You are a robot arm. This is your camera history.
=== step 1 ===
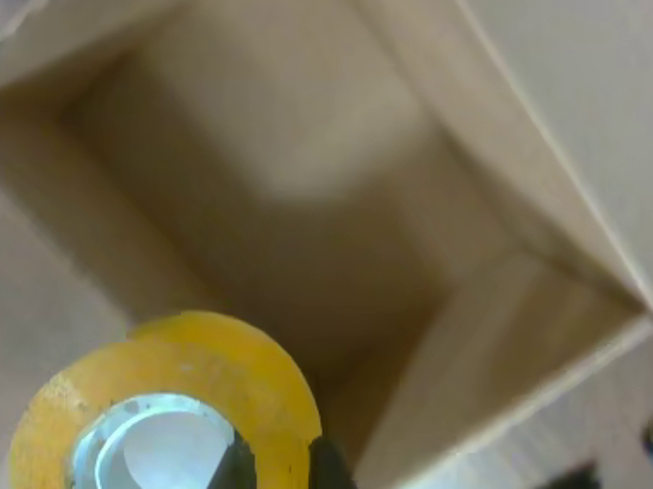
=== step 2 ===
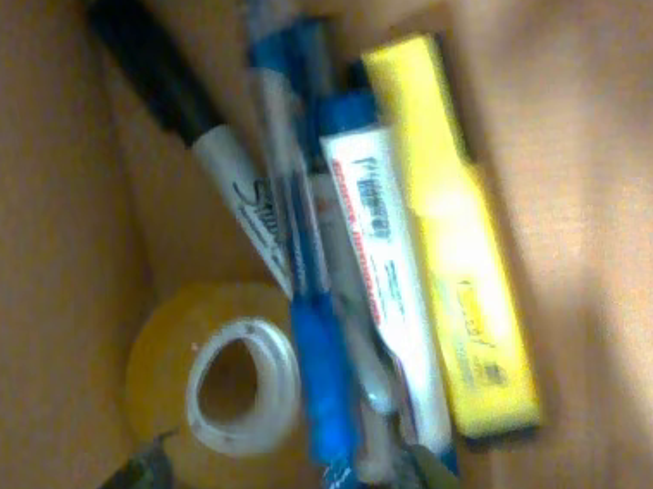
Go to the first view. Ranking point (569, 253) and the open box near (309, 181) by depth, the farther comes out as the open box near (309, 181).
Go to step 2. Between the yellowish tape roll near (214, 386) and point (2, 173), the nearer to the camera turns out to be point (2, 173).
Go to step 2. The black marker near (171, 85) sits 15cm from the camera.
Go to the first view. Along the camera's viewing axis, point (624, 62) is 19cm out.
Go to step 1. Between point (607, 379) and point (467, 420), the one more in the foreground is point (467, 420).
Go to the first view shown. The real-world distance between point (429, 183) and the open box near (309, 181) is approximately 6cm.
